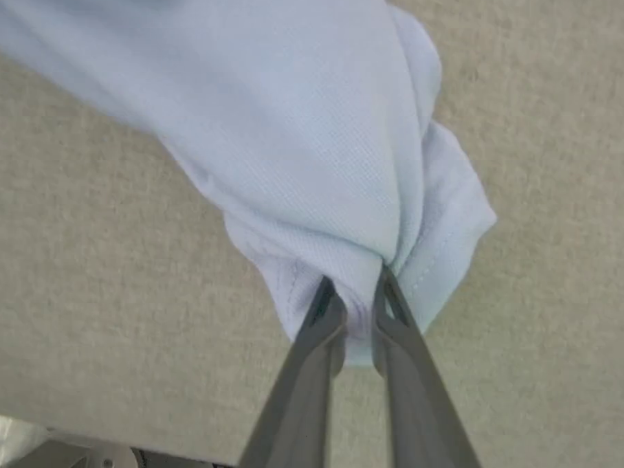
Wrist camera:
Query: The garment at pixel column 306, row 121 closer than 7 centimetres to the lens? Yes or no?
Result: No.
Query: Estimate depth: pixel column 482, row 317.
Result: 12.2 centimetres.
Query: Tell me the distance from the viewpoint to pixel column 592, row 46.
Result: 11.0 centimetres.
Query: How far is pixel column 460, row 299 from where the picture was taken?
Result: 12.1 centimetres.
